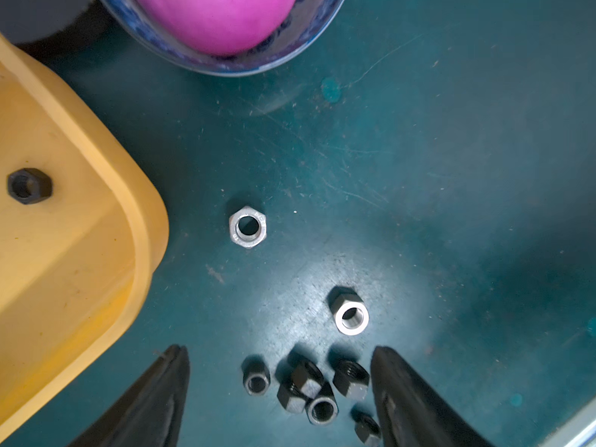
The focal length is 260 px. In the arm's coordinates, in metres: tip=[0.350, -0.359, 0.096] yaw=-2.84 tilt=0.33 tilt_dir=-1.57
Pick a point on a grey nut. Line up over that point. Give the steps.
Grey nut: pixel (308, 378)
Going straight down, the gripper lands at: (268, 276)
Error right in the image ≈ 0.026 m
Error up in the image ≈ -0.062 m
Image right, in the arm's axes = (cos(yaw), sin(yaw)) = (cos(-2.84), sin(-2.84)) = (-0.955, -0.297)
Image up, in the arm's axes = (-sin(yaw), cos(yaw)) = (0.297, -0.955)
Move = error right × image right + error up × image up = 0.026 × (-0.955, -0.297) + (-0.062) × (0.297, -0.955) = (-0.043, 0.051) m
Target = tip + move = (0.350, -0.359) + (-0.043, 0.051) = (0.307, -0.308) m
Length of the move = √((-0.043)² + 0.051²) = 0.067 m
Already lined up (within 0.02 m)? 0.067 ≥ 0.02, so no
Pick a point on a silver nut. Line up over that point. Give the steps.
Silver nut: pixel (242, 239)
Going straight down, the gripper lands at: (268, 276)
Error right in the image ≈ -0.017 m
Error up in the image ≈ 0.027 m
Image right, in the arm's axes = (cos(yaw), sin(yaw)) = (cos(-2.84), sin(-2.84)) = (-0.955, -0.297)
Image up, in the arm's axes = (-sin(yaw), cos(yaw)) = (0.297, -0.955)
Move = error right × image right + error up × image up = -0.017 × (-0.955, -0.297) + 0.027 × (0.297, -0.955) = (0.024, -0.021) m
Target = tip + move = (0.350, -0.359) + (0.024, -0.021) = (0.374, -0.380) m
Length of the move = √(0.024² + (-0.021)²) = 0.032 m
Already lined up (within 0.02 m)? 0.032 ≥ 0.02, so no
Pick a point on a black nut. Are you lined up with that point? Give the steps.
Black nut: pixel (27, 182)
Going straight down, the gripper lands at: (268, 276)
Error right in the image ≈ -0.141 m
Error up in the image ≈ 0.062 m
Image right, in the arm's axes = (cos(yaw), sin(yaw)) = (cos(-2.84), sin(-2.84)) = (-0.955, -0.297)
Image up, in the arm's axes = (-sin(yaw), cos(yaw)) = (0.297, -0.955)
Move = error right × image right + error up × image up = -0.141 × (-0.955, -0.297) + 0.062 × (0.297, -0.955) = (0.153, -0.017) m
Target = tip + move = (0.350, -0.359) + (0.153, -0.017) = (0.503, -0.376) m
Length of the move = √(0.153² + (-0.017)²) = 0.154 m
Lined up (within 0.02 m)? 0.154 ≥ 0.02, so no
